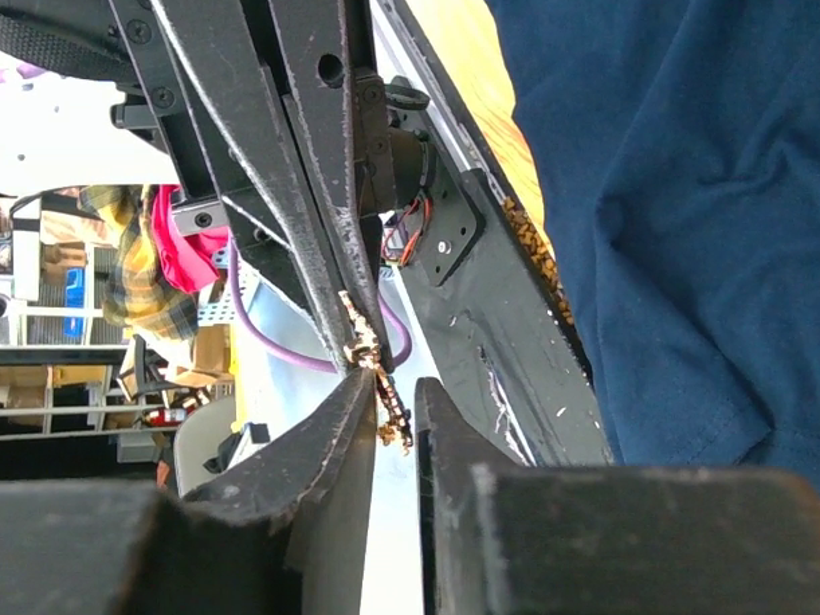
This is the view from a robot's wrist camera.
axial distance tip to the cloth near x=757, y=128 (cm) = 13.3
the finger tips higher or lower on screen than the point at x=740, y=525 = higher
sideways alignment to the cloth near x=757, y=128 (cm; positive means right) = 14.9
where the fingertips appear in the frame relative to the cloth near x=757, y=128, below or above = below
